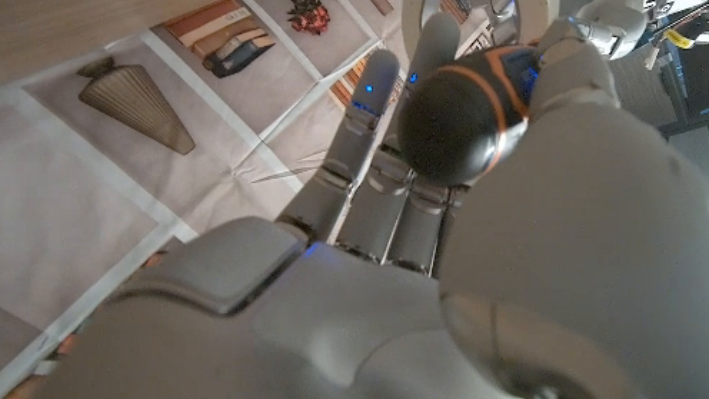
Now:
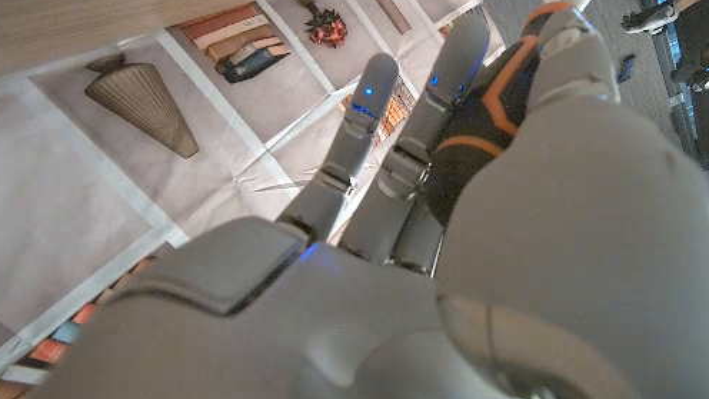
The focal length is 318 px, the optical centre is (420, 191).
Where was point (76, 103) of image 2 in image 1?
[71, 109]
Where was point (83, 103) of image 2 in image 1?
[78, 109]
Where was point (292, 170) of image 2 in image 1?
[288, 160]
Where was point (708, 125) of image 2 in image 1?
[698, 82]
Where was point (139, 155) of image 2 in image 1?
[138, 155]
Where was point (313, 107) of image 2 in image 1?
[303, 96]
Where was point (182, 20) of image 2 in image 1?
[165, 19]
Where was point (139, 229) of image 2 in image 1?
[146, 226]
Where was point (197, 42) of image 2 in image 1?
[183, 39]
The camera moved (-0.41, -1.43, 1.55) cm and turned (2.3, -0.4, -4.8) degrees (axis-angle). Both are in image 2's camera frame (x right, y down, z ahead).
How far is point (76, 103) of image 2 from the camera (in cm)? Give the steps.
Same point in image 1: (71, 109)
Lens distortion: small, but non-square pixels can throw off triangulation
Depth by eye ≈ 35.9 cm
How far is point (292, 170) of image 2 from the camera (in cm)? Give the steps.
Same point in image 1: (288, 160)
Lens distortion: small
Without the rotation = (288, 160) rotated by (-2.3, 0.4, 4.8) degrees = (294, 162)
Shift in y = 162 − 170 = -8 px, too small to triangulate
Depth by eye ≈ 51.3 cm
